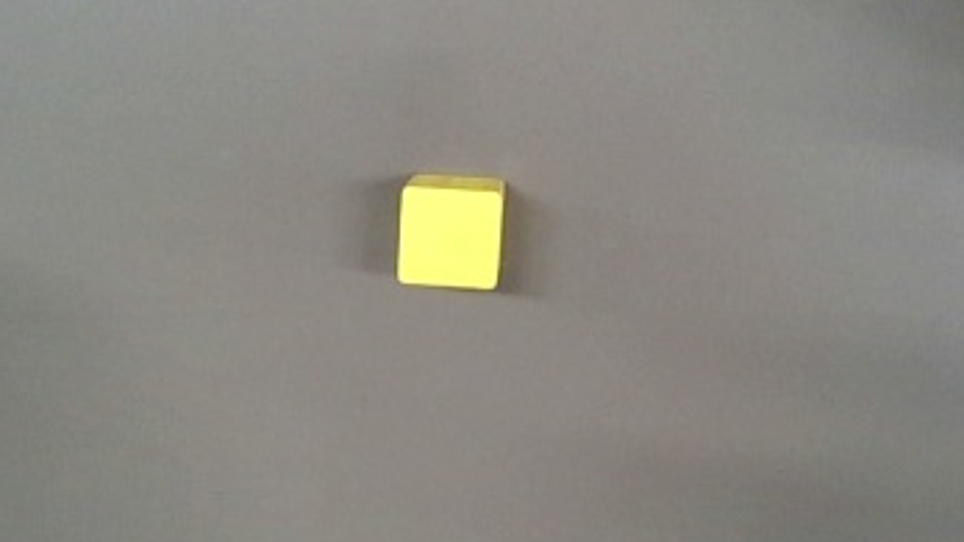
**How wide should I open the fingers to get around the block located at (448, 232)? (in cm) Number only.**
4.9

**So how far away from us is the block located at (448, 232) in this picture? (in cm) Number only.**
53.2

